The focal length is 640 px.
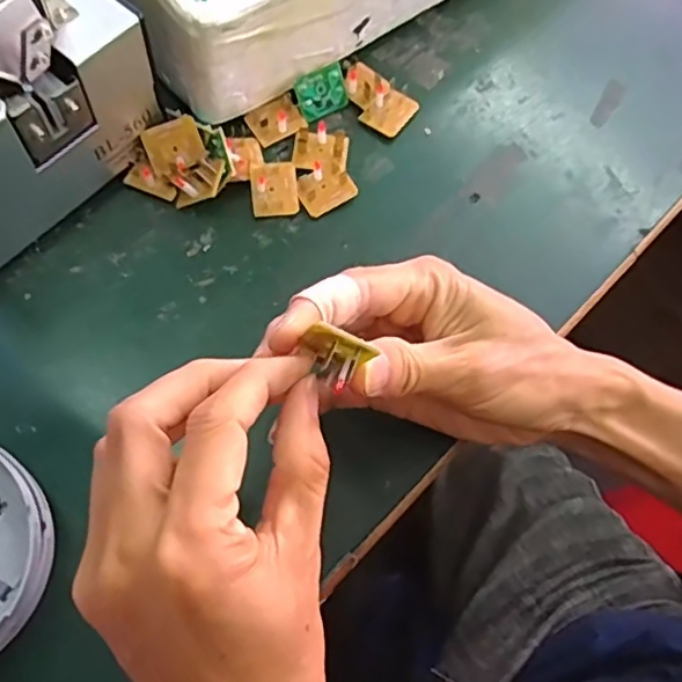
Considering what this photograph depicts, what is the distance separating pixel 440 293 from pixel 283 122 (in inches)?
6.79

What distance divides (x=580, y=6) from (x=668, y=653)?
431 mm

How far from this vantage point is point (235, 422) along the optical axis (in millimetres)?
189

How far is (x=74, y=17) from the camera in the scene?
11.76 inches

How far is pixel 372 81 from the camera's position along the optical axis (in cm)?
38.6

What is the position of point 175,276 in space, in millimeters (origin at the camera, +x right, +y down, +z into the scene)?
(-87, -33, 336)

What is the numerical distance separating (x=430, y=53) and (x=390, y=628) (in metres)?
0.84

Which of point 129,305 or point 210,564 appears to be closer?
point 210,564

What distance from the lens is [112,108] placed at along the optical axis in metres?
0.33

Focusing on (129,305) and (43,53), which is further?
(129,305)

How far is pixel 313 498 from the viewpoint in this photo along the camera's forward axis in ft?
0.68

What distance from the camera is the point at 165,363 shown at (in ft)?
1.04

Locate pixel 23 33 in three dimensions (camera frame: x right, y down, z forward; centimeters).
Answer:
(-13.3, -12.8, 27.8)

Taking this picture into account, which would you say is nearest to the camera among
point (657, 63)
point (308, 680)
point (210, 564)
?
point (210, 564)

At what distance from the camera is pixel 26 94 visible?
0.28 meters

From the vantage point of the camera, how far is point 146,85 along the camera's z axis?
0.33 meters

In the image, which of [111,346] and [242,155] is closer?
[111,346]

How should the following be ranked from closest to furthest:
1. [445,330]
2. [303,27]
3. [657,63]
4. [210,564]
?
[210,564] < [445,330] < [303,27] < [657,63]

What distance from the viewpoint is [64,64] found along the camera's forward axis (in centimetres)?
28.9

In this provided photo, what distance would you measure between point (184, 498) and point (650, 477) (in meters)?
0.23

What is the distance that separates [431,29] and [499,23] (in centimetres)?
4.4

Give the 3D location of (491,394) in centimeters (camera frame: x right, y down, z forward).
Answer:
(5.9, 2.1, 25.2)

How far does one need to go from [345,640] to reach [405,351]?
815 millimetres
